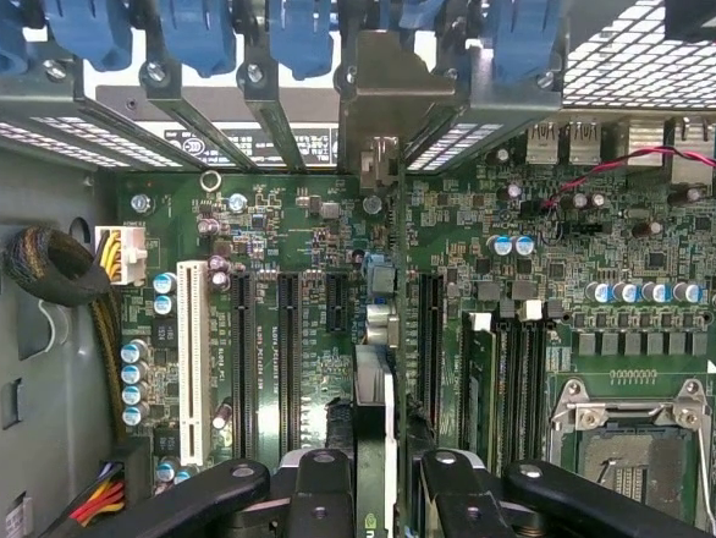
(1) Which one is more in the foreground, the green motherboard at (x=288, y=215) or the gpu at (x=375, y=435)?
Solution: The gpu
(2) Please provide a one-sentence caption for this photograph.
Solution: A robotic gripper works above a green circuit board inside an open computer case.
(3) Where along the depth axis is the surface at (x=266, y=344), counting from the camera? Use inches.
Solution: About 8.3 inches
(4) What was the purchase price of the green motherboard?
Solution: The photo cannot show that.
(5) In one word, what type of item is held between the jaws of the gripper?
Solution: Card
